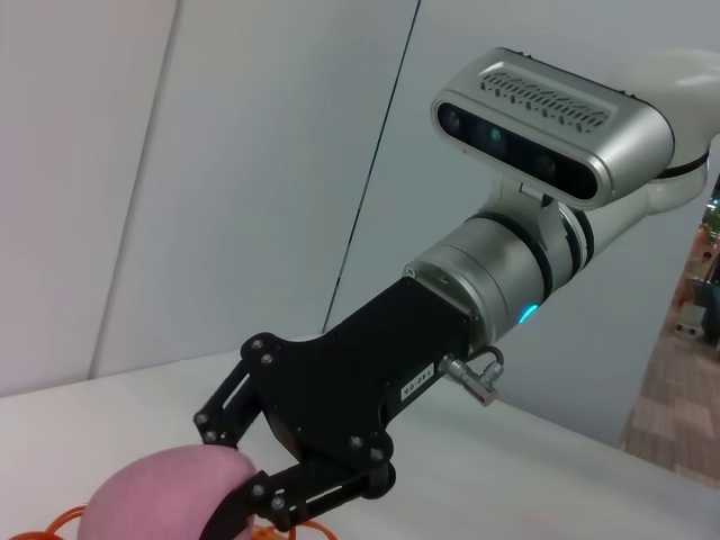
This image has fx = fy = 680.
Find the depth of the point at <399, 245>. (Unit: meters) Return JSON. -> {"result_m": 0.86}
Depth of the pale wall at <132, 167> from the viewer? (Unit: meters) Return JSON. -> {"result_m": 0.52}
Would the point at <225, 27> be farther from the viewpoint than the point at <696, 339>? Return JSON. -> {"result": false}
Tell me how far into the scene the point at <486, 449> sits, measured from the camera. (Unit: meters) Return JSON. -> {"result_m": 0.64}
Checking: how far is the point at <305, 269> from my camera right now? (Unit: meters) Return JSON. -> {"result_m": 0.80}
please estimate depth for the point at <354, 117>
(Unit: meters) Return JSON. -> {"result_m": 0.79}
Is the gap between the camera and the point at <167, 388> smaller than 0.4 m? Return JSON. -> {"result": false}
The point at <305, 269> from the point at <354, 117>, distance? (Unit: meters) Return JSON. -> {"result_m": 0.18}
